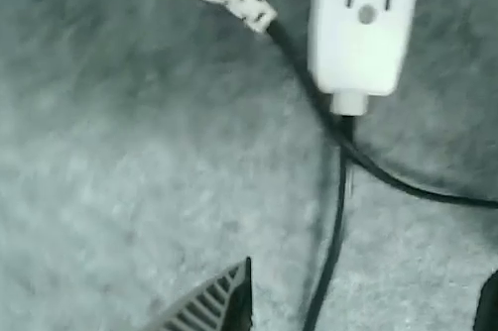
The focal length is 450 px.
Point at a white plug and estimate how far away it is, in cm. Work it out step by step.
Pixel: (364, 0)
Edges: (310, 32), (408, 40)
Size in pixels = sqrt((408 - 310)^2 + (40 - 32)^2) = 98 px
True size: about 3.3 cm
Depth = focal length * true size / size in pixels = 450 * 3.3 / 98 = 15.2 cm
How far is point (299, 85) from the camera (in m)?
0.16
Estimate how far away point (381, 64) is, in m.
0.15
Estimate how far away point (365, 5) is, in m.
0.14
